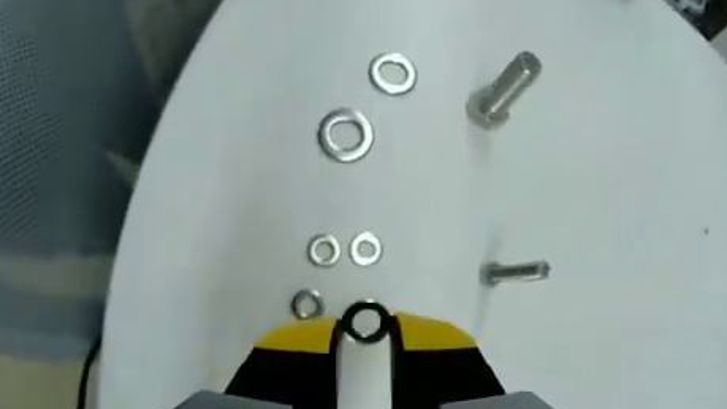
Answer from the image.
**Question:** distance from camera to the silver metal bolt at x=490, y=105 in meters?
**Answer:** around 0.214m

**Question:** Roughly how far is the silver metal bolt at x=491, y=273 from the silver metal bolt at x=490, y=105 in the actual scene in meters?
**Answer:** around 0.111m

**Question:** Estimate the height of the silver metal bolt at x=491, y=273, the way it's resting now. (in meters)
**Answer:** around 0.059m

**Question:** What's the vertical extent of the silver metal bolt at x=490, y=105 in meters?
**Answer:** around 0.065m

